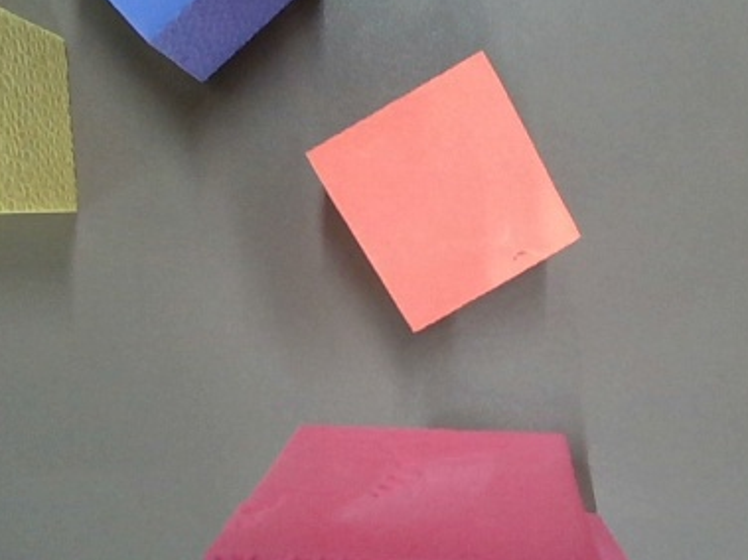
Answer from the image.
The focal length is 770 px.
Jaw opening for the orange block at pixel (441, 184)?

5.8 cm

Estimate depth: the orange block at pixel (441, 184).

22.5 cm

